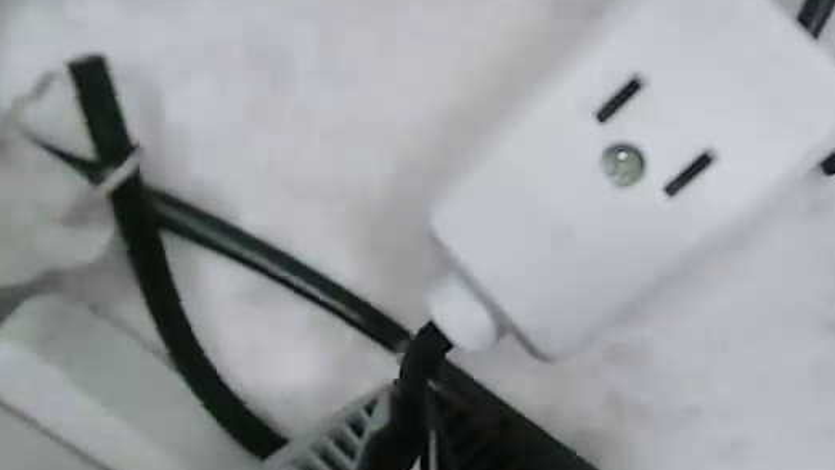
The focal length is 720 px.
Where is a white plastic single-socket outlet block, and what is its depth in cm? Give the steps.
Pixel: (699, 103)
Edges: (451, 339), (791, 18)
Apparent size = √((791 - 451)² + (339 - 18)²) = 468 px
Real size ≈ 6.2 cm
Depth = focal length × real size / apparent size = 720 × 6.2 / 468 = 9.5 cm
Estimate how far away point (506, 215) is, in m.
0.099
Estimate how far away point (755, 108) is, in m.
0.090
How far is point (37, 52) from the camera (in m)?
0.106
